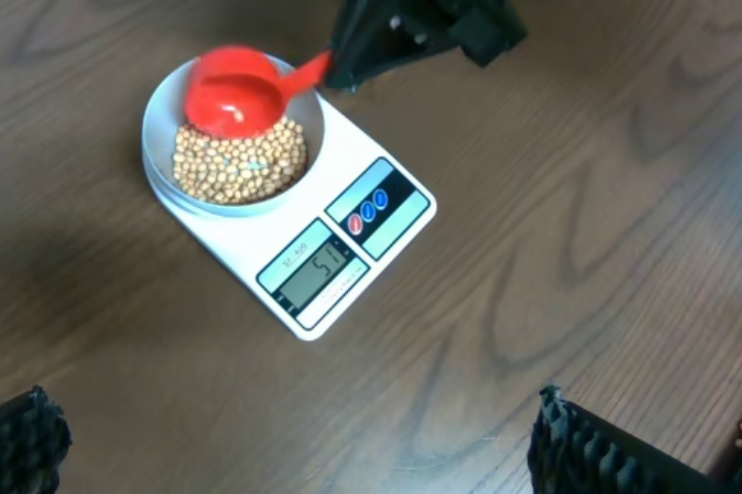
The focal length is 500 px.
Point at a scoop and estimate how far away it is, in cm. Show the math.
Location: (239, 91)
Edges: (254, 135), (260, 51)
Span in pixels = √((260 - 254)² + (135 - 51)²) = 84 px
Physical span ≈ 5.4 cm
Distance = focal length · physical span / span in pixels = 500 · 5.4 / 84 = 32.1 cm
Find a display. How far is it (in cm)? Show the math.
Location: (313, 275)
Edges: (289, 299), (337, 251)
Span in pixels = √((337 - 289)² + (299 - 251)²) = 68 px
Physical span ≈ 5.1 cm
Distance = focal length · physical span / span in pixels = 500 · 5.1 / 68 = 37.5 cm
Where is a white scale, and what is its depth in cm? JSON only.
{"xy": [306, 243], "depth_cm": 36.5}
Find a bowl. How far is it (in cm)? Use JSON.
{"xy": [164, 116], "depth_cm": 34.3}
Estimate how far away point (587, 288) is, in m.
0.384
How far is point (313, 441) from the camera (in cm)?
33.9
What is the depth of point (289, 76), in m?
0.300
